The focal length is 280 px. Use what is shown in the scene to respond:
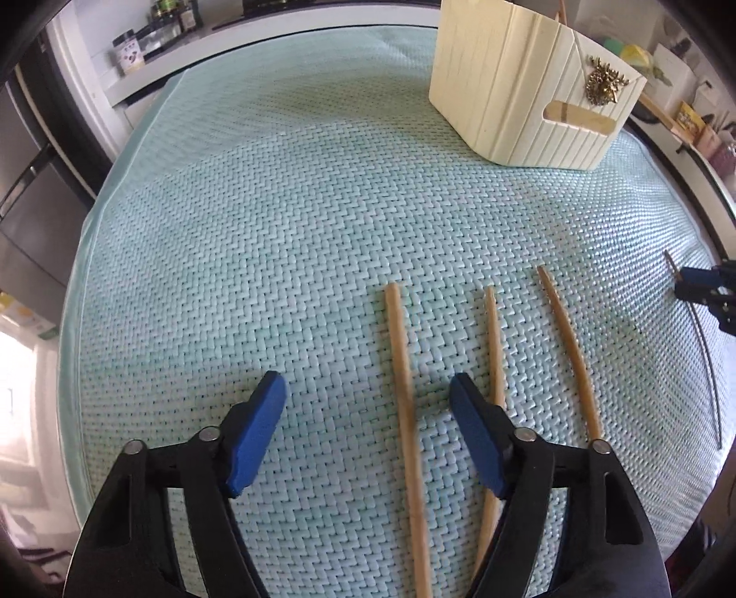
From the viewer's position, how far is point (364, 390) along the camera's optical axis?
12.0cm

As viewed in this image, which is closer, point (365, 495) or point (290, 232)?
point (365, 495)

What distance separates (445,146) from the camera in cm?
18.7

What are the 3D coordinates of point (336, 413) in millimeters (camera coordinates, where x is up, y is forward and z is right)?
(-47, 116, -13)

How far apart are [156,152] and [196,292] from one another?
20.4 centimetres

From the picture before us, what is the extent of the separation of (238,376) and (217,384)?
1.2 cm

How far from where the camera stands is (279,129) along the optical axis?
0.647 ft

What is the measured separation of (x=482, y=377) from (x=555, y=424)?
5.0 centimetres

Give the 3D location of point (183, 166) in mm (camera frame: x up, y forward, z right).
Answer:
(118, 185, -155)

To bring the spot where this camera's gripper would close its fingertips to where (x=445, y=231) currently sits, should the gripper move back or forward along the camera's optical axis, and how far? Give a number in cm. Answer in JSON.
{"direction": "forward", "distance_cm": 2.3}

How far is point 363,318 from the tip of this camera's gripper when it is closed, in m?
0.028

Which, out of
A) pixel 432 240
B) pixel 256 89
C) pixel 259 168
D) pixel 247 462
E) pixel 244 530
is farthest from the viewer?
pixel 256 89

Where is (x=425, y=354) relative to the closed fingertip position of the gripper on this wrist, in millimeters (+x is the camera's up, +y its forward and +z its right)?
(12, -5, 27)

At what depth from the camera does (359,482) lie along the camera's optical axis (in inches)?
4.07

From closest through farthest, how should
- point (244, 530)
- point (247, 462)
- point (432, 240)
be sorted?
1. point (247, 462)
2. point (244, 530)
3. point (432, 240)

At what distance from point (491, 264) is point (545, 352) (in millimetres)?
56

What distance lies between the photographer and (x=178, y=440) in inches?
4.22

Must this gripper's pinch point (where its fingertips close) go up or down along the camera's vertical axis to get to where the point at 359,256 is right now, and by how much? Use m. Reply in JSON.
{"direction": "up", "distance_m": 0.059}

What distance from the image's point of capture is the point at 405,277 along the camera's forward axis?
142mm

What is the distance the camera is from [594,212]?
0.166m

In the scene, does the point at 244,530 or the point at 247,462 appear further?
the point at 244,530

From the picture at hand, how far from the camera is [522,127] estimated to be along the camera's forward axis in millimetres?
144

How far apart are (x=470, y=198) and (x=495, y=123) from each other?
0.206 feet

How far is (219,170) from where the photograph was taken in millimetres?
178

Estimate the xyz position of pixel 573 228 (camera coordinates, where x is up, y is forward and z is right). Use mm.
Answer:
(54, 158, 148)

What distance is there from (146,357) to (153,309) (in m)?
0.029

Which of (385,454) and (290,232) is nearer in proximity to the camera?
(385,454)
